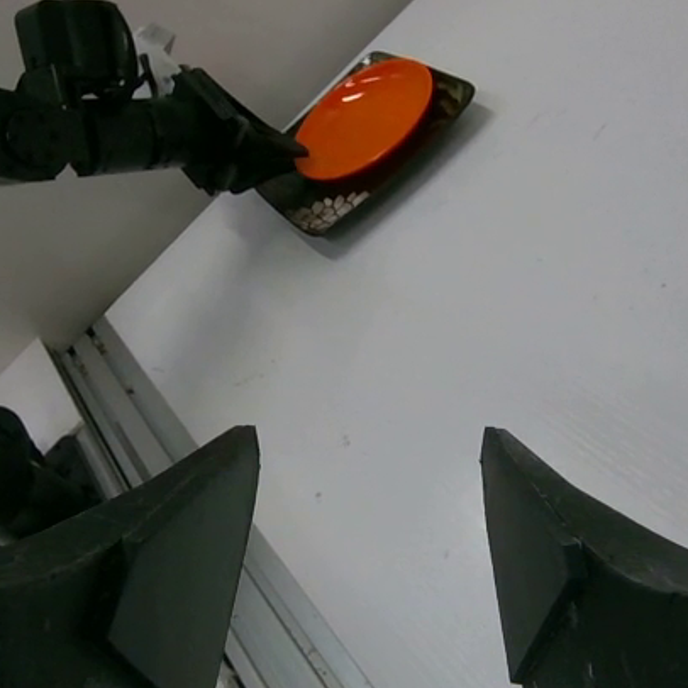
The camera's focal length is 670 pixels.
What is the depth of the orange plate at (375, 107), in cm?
60.7
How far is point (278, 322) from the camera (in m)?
0.553
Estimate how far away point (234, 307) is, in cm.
59.6
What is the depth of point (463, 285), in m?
0.473
